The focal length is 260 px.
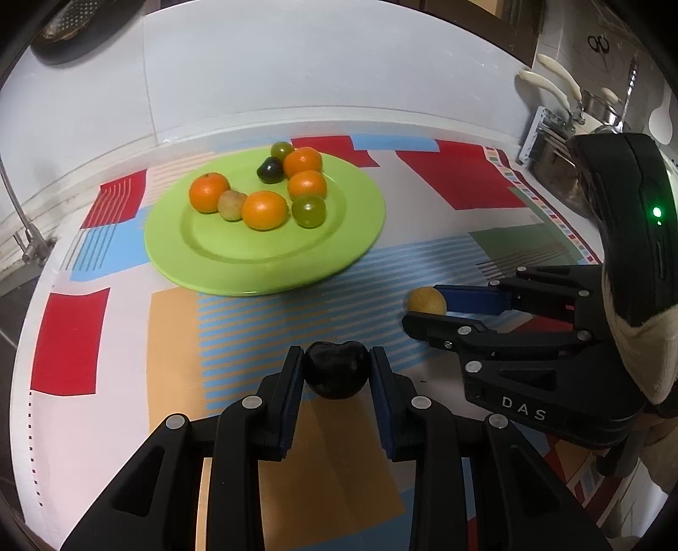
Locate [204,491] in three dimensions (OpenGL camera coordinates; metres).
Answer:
(-0.068, -0.106, -0.091)

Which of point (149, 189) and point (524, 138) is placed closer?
point (149, 189)

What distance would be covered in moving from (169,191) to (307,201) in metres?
0.154

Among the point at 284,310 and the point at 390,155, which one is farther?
the point at 390,155

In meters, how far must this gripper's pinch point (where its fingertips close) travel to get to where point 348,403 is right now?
0.029

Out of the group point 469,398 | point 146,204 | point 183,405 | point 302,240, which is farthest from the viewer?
point 146,204

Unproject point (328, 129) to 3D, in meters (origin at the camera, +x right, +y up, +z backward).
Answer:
(-0.011, 0.225, -0.320)

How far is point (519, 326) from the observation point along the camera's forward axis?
0.569 ft

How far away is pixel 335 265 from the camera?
0.559 feet

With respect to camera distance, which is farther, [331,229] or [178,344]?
[331,229]

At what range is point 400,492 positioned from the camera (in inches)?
4.00

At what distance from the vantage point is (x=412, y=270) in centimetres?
19.9

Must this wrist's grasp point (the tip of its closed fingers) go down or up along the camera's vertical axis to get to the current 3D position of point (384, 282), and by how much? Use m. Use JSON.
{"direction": "up", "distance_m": 0.038}

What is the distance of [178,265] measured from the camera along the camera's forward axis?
161mm

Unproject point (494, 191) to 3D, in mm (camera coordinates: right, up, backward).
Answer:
(237, 144, -318)

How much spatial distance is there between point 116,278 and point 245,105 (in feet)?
0.865

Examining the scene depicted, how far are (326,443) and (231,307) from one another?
0.345 feet

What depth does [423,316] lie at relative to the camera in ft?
0.473

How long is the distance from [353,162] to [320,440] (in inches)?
12.09

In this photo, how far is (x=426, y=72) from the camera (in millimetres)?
285

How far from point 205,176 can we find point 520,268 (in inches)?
10.44

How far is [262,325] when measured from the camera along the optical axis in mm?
159

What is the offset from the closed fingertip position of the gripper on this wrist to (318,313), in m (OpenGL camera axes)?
(-0.011, 0.018, -0.037)

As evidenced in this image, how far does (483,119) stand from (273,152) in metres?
0.424

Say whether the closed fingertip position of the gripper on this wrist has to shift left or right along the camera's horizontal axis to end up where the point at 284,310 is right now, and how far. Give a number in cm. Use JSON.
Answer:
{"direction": "left", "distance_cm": 3.3}

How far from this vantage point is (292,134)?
31.0cm

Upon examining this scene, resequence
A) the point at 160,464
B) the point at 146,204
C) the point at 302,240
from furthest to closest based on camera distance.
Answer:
the point at 146,204 > the point at 302,240 > the point at 160,464
